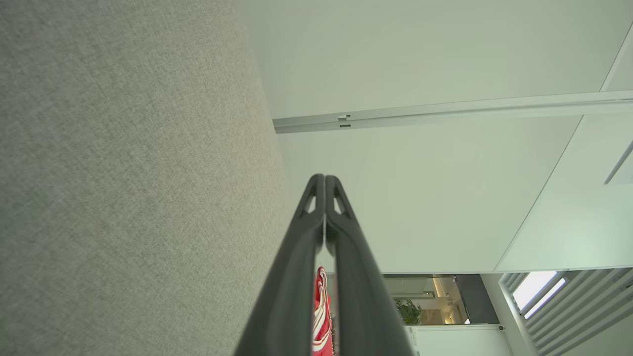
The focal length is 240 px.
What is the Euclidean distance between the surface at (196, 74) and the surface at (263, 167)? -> ~16.3 cm.
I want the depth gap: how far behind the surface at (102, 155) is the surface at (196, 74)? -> ~7.8 cm.
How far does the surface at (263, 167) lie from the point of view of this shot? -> ~34.4 cm.
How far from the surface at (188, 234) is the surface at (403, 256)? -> ~126.9 cm.
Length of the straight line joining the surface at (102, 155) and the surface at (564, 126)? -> ~107.7 cm.
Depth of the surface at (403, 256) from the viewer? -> ~126.1 cm.
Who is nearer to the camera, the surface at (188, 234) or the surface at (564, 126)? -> The surface at (188, 234).
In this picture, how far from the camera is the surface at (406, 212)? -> ~104.2 cm.
